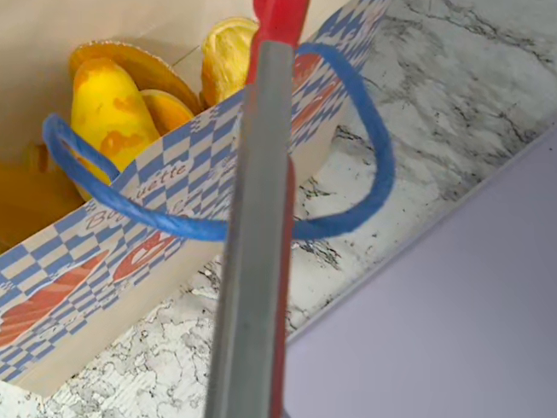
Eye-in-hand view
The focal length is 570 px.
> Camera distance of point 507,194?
52.0 cm
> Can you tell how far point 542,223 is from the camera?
51.5 cm
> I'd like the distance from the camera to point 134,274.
32.0 cm
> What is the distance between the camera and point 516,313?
48.7 cm
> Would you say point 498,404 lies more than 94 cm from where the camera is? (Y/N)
N
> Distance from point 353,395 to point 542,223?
19.2 cm
